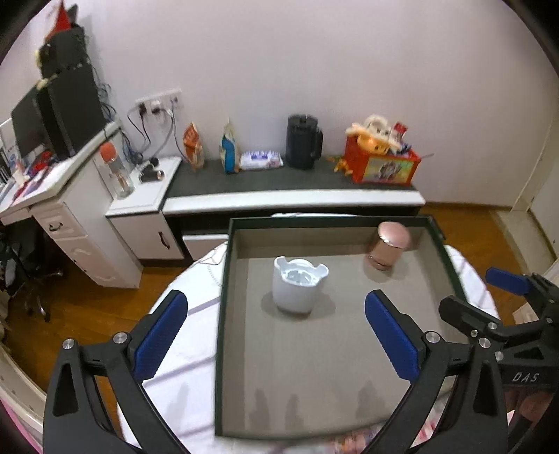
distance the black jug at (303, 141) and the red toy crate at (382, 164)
Straight line: 35.9 centimeters.
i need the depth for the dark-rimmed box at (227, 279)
21.5 centimeters or so.
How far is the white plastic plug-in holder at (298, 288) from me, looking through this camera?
Close to 20.0 centimeters.
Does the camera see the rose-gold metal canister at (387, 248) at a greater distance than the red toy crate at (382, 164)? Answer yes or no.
No
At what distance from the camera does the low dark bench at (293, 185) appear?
Maybe 87.6 centimeters.
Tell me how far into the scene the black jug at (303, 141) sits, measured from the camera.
About 83.6 centimeters.
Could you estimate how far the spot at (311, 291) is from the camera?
20.1 centimeters, roughly.
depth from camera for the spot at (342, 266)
26.8 centimeters or so.
